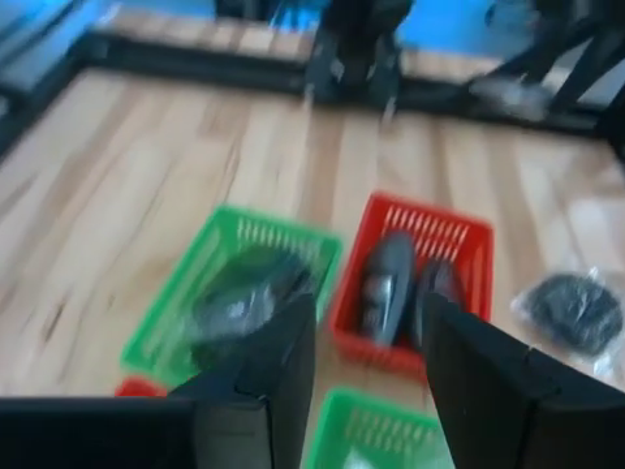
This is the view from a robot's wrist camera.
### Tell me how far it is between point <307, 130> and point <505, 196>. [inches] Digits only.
9.9

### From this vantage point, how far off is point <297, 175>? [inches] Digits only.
18.8

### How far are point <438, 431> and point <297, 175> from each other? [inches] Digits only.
12.0

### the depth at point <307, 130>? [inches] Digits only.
20.9

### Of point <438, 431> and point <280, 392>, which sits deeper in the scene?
point <438, 431>

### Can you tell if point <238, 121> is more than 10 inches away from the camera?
yes

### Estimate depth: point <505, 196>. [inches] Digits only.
18.8

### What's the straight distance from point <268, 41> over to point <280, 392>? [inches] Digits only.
27.1

